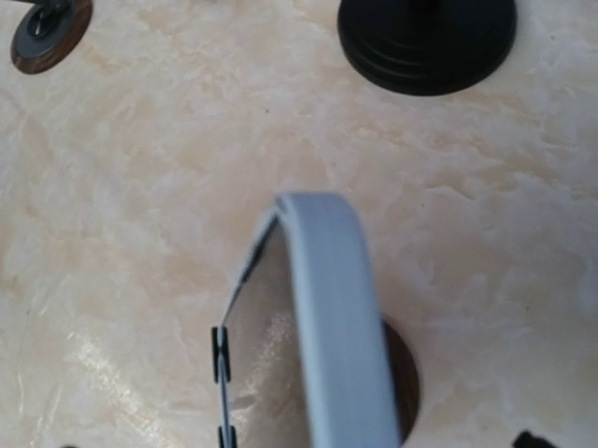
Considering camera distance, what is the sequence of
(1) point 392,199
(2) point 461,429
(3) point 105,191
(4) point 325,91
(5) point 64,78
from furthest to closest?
(5) point 64,78 > (3) point 105,191 > (4) point 325,91 > (1) point 392,199 > (2) point 461,429

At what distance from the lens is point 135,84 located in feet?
1.120

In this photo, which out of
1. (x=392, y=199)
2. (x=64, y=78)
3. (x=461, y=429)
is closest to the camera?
(x=461, y=429)

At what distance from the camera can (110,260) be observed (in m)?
0.306

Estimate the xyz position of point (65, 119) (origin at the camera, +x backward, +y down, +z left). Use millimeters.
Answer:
(-354, -83, 182)

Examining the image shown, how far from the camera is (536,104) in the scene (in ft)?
0.829

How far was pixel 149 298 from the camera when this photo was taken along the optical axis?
0.290 meters

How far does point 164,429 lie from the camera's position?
0.265 metres

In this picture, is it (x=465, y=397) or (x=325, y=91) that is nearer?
(x=465, y=397)

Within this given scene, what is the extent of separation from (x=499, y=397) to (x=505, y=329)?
3.5cm

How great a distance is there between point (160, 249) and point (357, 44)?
7.04 inches

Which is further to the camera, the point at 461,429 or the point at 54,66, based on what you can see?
the point at 54,66

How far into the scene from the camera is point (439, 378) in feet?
0.759

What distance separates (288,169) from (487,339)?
0.148 metres

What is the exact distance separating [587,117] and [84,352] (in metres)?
0.342

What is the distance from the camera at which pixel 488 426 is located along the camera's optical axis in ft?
0.716

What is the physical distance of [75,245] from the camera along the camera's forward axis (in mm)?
318

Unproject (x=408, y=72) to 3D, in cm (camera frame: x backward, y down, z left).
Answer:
(-26.9, -8.9, -6.7)

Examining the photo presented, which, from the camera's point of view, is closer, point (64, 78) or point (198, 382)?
point (198, 382)

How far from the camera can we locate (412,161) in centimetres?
26.5

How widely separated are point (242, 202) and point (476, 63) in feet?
0.532

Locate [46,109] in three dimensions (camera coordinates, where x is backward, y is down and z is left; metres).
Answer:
(-0.365, -0.096, 0.207)

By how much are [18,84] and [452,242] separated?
0.388 m
